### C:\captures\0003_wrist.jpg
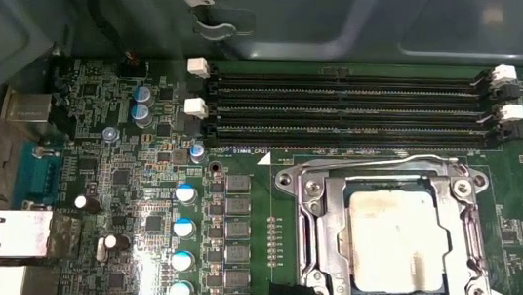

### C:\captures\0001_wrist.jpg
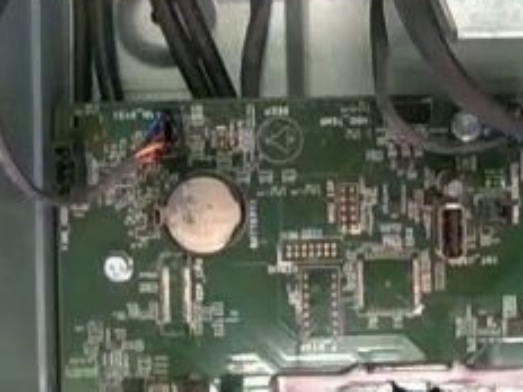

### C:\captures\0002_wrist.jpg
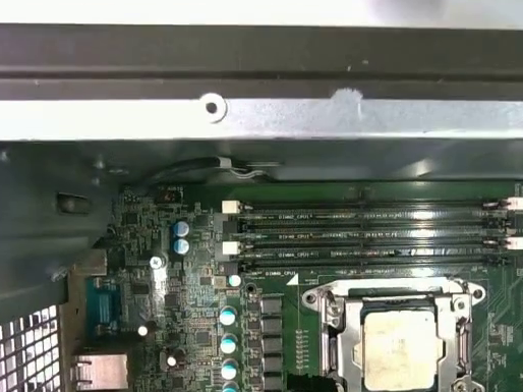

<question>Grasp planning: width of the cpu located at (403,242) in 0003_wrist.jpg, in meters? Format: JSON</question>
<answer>{"value_m": 0.046}</answer>
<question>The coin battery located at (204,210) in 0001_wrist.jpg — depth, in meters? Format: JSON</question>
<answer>{"value_m": 0.237}</answer>
